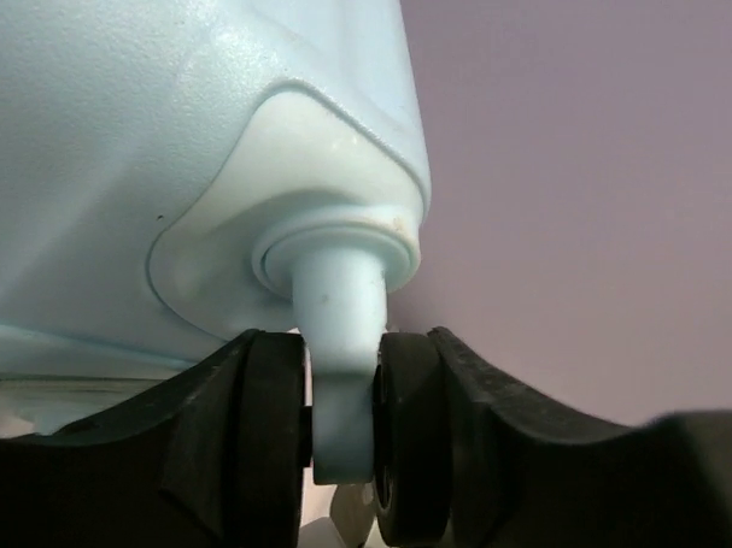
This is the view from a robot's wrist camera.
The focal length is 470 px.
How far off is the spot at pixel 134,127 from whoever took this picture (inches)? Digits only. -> 3.8
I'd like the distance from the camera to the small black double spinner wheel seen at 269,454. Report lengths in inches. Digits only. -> 3.9
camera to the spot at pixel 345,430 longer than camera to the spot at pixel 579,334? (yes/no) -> no
